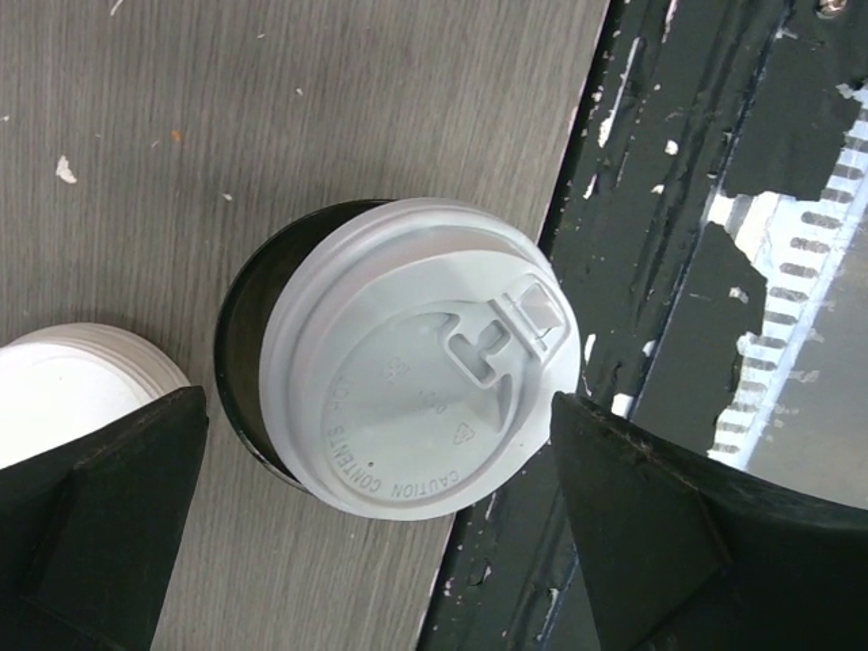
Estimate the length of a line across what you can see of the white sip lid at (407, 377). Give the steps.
True size ≈ 8.5 cm
Opposite edges: (334, 507), (496, 220)
Size in pixels = √((496 − 334)² + (507 − 220)²) = 330 px
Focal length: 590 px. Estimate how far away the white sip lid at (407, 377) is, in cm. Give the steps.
Depth = focal length × true size / size in pixels = 590 × 8.5 / 330 = 15.2 cm
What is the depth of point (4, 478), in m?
0.087
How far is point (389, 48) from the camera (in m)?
0.219
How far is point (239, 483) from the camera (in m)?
0.275
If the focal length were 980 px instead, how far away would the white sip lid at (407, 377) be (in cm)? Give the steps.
Depth = focal length × true size / size in pixels = 980 × 8.5 / 330 = 25.2 cm
